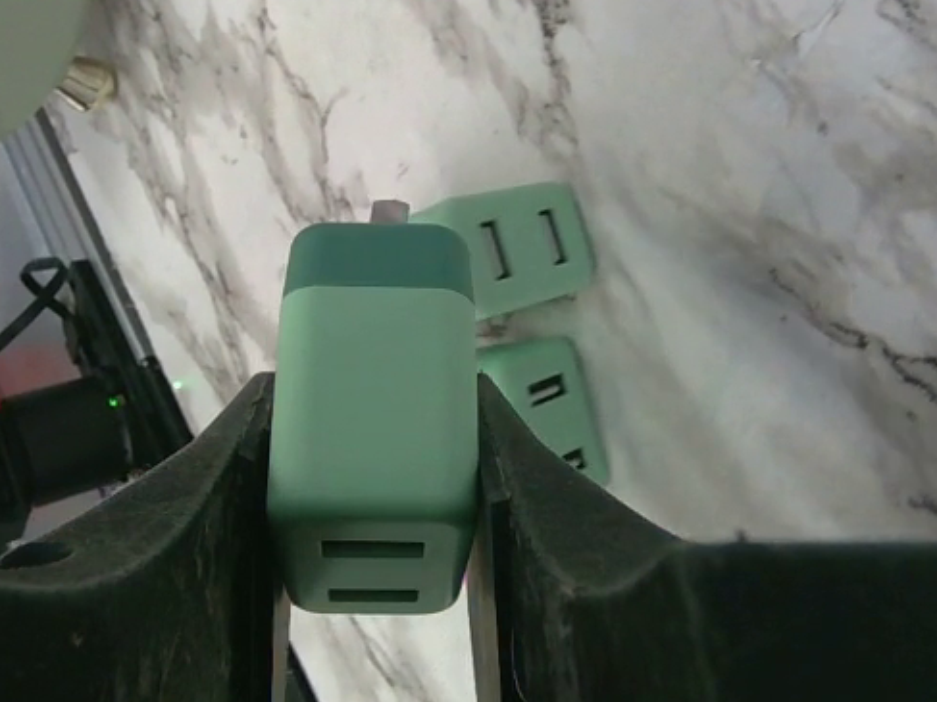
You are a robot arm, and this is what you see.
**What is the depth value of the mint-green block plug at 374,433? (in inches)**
The estimated depth of the mint-green block plug at 374,433 from the camera is 4.3 inches.

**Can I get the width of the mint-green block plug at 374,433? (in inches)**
The mint-green block plug at 374,433 has a width of 1.1 inches.

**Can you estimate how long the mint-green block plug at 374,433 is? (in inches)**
The maximum extent of the mint-green block plug at 374,433 is roughly 2.3 inches.

